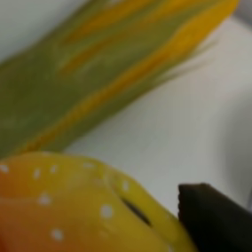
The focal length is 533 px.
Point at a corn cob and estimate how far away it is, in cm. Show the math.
Pixel: (38, 106)
Edges: (19, 53), (78, 137)
Apparent size = √((78 - 19)² + (137 - 53)²) = 103 px
Real size ≈ 4.9 cm
Distance from the camera = focal length × real size / apparent size = 533 × 4.9 / 103 = 25.4 cm
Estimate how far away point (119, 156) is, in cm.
24.9
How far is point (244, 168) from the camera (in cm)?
25.2
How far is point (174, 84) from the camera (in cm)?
26.4
